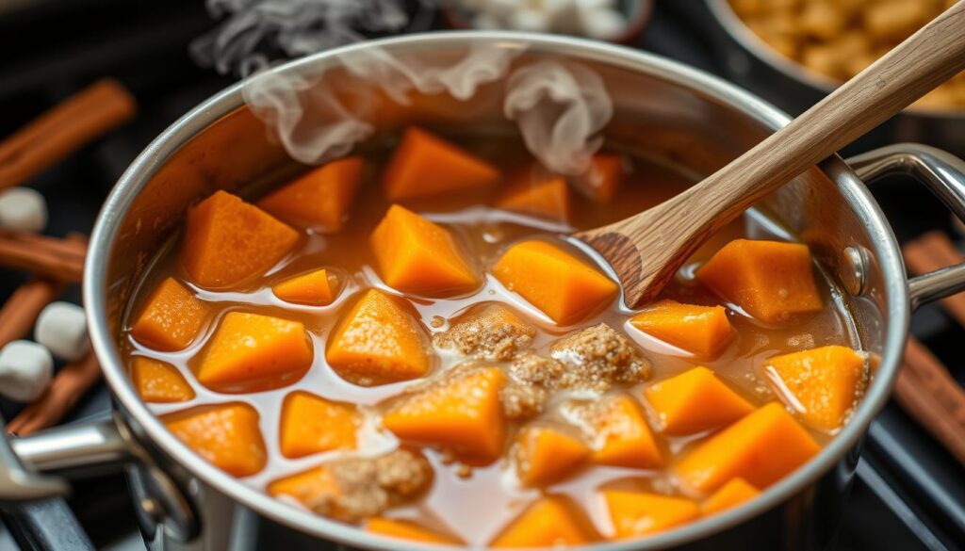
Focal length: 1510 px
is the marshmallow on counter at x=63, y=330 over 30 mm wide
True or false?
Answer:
false
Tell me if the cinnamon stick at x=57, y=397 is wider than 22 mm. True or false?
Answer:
false
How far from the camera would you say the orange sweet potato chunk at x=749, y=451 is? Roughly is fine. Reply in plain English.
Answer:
About 399 mm from the camera.
